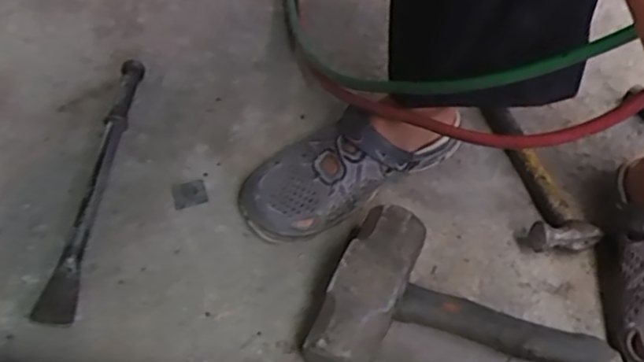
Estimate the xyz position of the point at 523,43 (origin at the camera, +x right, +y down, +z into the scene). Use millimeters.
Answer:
(174, -119, 526)

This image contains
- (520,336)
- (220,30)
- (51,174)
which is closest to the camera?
(520,336)

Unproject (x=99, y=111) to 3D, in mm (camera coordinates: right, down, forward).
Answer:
(-278, -87, 762)

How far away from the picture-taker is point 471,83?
53.4 centimetres

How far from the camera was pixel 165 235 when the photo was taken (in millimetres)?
632

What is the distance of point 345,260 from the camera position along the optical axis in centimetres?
54.3

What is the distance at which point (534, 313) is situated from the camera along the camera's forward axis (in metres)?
0.567

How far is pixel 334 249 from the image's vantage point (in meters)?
0.622

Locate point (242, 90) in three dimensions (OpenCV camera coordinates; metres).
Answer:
(-0.101, -0.115, 0.774)

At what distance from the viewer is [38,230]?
25.28 inches

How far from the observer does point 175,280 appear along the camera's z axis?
1.949ft

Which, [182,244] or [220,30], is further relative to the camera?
[220,30]

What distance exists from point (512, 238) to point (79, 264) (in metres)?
0.439

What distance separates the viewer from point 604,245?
591 millimetres

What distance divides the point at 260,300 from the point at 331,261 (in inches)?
3.22

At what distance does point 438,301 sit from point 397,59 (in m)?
0.229

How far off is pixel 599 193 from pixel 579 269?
10.7 cm

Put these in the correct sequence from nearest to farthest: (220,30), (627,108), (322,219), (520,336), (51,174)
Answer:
(627,108)
(520,336)
(322,219)
(51,174)
(220,30)

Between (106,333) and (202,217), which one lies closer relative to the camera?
(106,333)

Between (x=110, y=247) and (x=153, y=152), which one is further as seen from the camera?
(x=153, y=152)

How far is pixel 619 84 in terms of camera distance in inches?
29.45

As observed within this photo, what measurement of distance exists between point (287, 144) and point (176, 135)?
136mm

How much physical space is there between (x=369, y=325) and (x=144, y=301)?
0.220 metres
